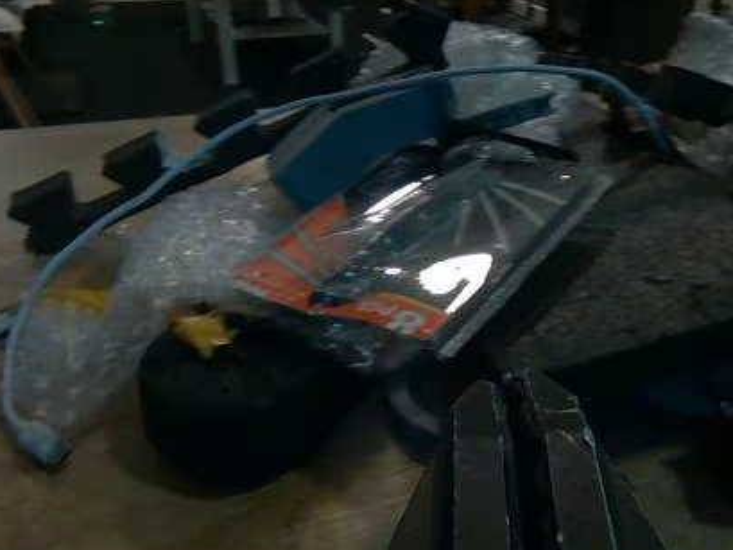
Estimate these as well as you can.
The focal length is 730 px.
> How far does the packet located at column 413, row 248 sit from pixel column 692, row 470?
Best guess: 133 millimetres.
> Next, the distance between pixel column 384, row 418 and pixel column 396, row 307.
Best guess: 65 millimetres.
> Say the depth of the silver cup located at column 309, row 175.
The camera can't see the silver cup from here.
